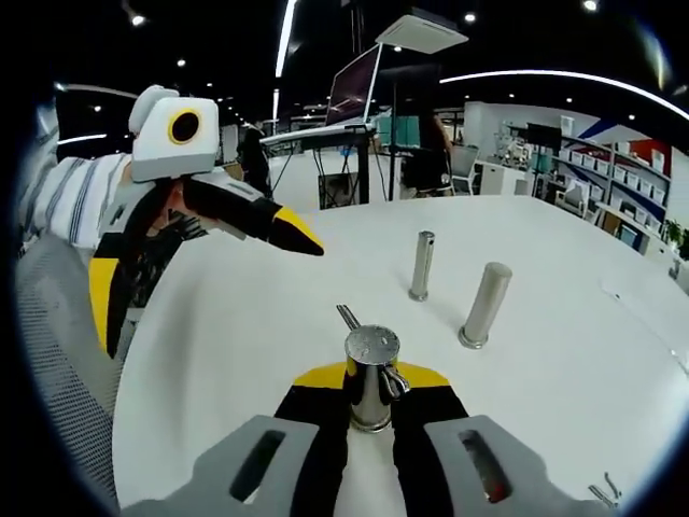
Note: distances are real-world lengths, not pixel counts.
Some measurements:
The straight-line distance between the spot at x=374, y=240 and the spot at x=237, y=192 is 20 cm.
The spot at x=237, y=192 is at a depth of 16 cm.
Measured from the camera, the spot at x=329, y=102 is 67 cm away.
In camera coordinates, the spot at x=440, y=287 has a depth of 22 cm.
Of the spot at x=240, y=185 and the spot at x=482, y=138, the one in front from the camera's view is the spot at x=240, y=185.
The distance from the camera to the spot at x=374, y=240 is 32 cm.
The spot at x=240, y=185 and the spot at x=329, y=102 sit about 72 cm from each other.
